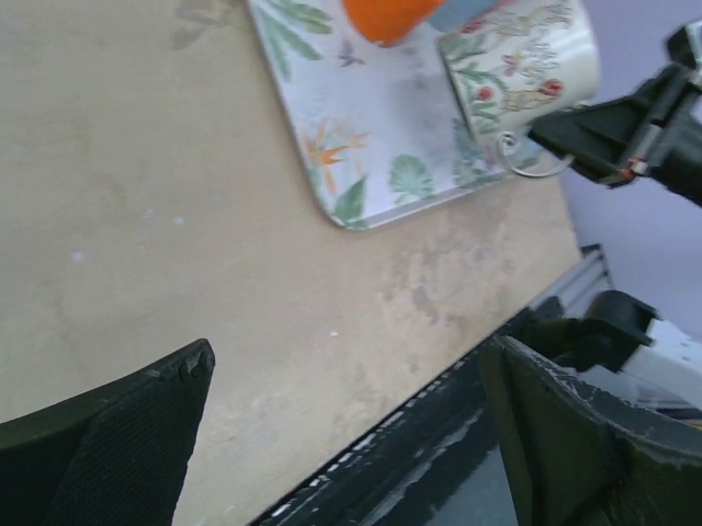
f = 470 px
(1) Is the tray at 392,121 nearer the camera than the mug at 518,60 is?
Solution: no
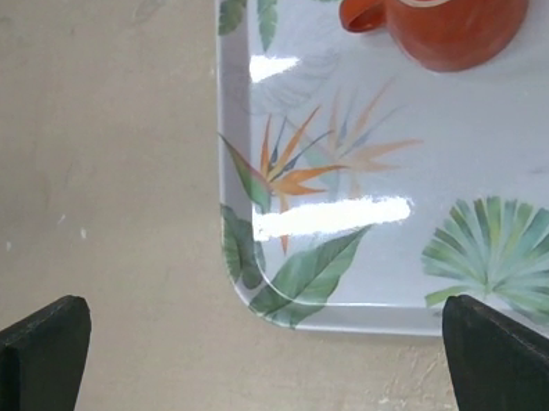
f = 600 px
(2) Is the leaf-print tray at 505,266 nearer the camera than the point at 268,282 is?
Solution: yes
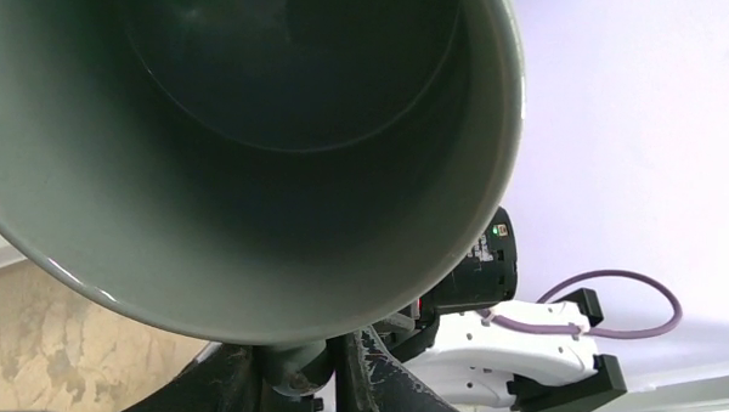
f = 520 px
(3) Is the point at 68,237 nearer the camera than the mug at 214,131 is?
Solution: yes
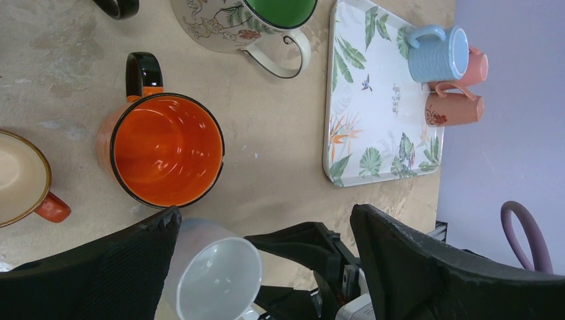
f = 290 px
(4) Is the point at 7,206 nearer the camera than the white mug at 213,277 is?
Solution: yes
